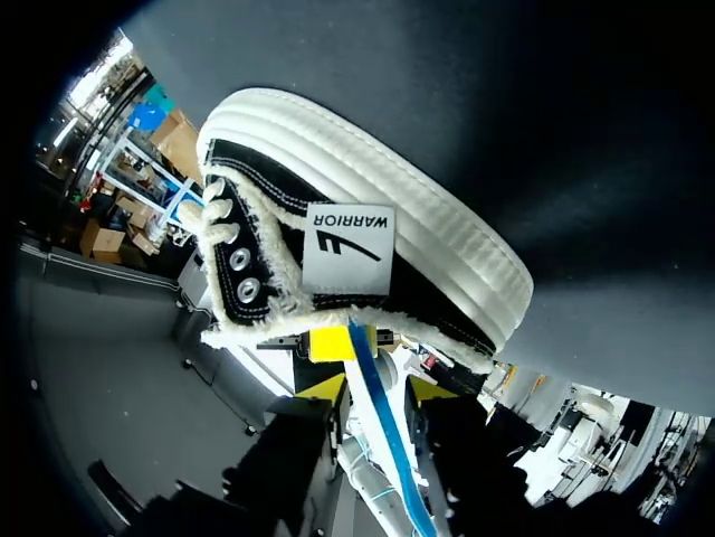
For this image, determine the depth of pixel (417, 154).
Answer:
7.9 centimetres
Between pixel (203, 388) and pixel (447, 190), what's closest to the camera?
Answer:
pixel (447, 190)
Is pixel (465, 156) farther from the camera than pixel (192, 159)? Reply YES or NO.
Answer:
NO
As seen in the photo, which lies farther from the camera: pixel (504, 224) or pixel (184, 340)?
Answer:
pixel (184, 340)
